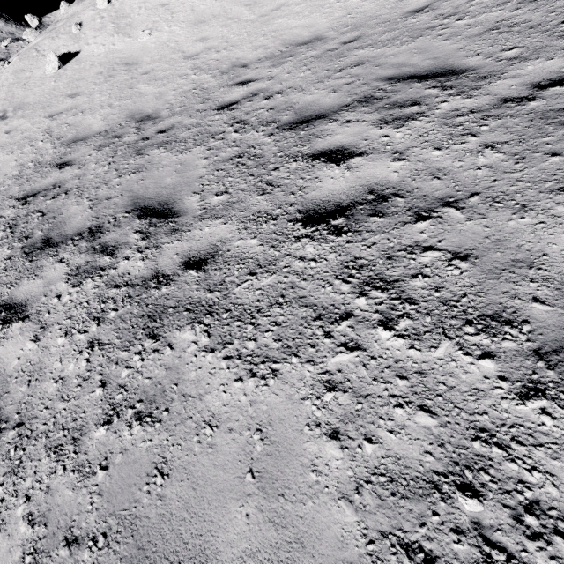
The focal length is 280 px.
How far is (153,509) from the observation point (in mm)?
1590

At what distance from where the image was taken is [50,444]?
2.05 metres

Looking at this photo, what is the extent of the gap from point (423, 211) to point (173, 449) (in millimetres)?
2592

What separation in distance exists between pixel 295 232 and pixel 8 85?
45.6ft

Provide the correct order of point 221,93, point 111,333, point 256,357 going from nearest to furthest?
point 256,357 < point 111,333 < point 221,93

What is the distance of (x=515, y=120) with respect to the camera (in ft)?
9.11

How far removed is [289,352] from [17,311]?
3303mm

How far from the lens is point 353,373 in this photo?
1746mm

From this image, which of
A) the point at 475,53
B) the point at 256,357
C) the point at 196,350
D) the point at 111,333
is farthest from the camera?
the point at 475,53

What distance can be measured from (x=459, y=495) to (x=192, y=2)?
13.9 metres

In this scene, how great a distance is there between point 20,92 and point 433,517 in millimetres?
14409

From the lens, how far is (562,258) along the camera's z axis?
177 centimetres

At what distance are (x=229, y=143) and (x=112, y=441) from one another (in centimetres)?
410

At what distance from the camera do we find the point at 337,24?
668cm

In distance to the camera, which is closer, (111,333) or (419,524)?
(419,524)

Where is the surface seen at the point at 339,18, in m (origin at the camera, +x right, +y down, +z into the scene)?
(1.40, -6.39, 6.82)

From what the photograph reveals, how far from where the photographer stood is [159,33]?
30.5 ft

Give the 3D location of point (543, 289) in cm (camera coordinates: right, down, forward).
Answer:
(157, 4, 169)

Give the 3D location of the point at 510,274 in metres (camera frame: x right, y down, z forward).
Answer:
(1.47, -0.05, 1.81)

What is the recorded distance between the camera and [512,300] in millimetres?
1713

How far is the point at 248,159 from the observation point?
12.8 feet

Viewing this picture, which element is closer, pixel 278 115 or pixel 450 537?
pixel 450 537
